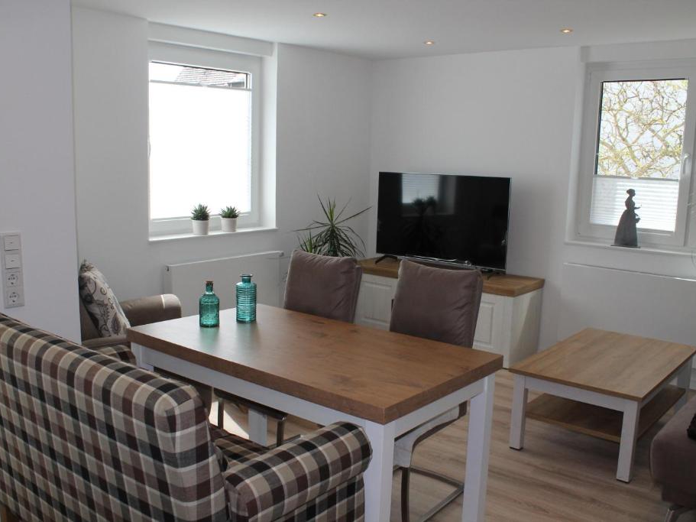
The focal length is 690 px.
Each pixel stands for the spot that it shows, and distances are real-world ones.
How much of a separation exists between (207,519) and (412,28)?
3798 millimetres

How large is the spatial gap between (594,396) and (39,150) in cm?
288

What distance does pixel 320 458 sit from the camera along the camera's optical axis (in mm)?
1882

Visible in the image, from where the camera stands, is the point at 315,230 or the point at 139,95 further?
the point at 315,230

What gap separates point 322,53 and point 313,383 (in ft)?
13.7

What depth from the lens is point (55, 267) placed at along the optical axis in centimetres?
257

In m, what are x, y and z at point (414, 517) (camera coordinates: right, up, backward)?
(0.30, -1.15, -3.08)

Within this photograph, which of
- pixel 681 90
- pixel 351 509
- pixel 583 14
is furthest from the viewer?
pixel 681 90

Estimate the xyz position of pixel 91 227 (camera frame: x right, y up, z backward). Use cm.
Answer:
(-169, 22, -448)

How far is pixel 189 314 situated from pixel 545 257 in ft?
9.41

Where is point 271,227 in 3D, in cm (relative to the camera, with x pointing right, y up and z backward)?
(-64, 28, -575)

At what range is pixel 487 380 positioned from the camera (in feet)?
8.91

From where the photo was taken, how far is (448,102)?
19.7 ft

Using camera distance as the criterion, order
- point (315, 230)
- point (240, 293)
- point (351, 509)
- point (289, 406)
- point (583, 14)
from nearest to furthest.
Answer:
point (351, 509)
point (289, 406)
point (240, 293)
point (583, 14)
point (315, 230)

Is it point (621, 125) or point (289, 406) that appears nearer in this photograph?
point (289, 406)

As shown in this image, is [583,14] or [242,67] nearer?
[583,14]

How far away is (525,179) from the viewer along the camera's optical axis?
18.5 ft

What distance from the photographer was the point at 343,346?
9.16 ft

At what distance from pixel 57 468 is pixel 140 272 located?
9.65 ft

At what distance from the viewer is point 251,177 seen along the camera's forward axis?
18.9ft

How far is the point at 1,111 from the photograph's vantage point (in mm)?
2353

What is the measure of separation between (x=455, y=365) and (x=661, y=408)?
2.06 meters

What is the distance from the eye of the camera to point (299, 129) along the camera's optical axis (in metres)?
5.83
